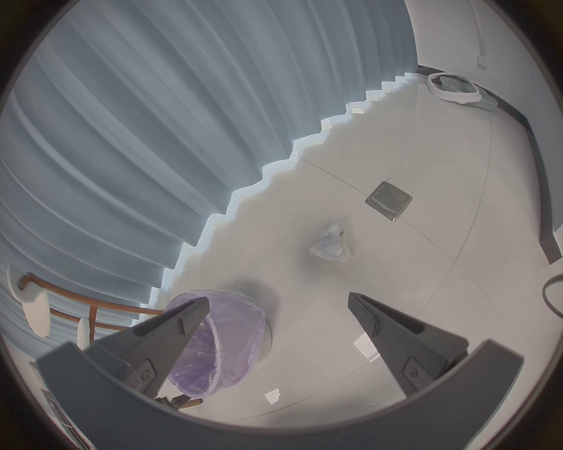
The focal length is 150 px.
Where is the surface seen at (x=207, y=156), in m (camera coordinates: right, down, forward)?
(-0.297, -0.277, 0.543)

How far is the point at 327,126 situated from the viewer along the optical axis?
28.14 inches

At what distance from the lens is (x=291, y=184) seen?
0.634 metres

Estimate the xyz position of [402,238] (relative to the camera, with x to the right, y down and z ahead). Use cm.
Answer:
(34.7, 3.9, 36.0)

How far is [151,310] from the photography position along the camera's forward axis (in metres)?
0.476

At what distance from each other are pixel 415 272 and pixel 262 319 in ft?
1.332

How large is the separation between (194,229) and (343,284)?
0.660 m

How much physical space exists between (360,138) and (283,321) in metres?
0.790

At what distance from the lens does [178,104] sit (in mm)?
336

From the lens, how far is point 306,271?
44.4cm

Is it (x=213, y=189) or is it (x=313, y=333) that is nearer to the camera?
(x=313, y=333)

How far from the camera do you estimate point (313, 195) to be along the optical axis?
1.835ft

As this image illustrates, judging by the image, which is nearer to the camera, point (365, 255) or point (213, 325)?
point (213, 325)

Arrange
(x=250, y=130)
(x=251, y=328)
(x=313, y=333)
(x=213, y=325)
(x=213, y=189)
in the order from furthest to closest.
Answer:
(x=213, y=189), (x=250, y=130), (x=313, y=333), (x=251, y=328), (x=213, y=325)

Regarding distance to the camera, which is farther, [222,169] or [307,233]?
[222,169]

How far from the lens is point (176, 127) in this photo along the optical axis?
409mm

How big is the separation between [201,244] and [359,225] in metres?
0.705

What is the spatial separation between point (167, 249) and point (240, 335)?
635 millimetres

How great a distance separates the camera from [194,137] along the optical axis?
1.518 feet

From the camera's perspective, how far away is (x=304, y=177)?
0.620 meters

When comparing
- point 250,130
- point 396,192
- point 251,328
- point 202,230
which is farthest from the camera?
point 202,230

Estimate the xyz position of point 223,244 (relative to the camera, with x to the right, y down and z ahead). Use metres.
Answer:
(-0.251, 0.085, 0.641)

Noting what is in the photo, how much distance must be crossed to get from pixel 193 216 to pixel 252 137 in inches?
17.34
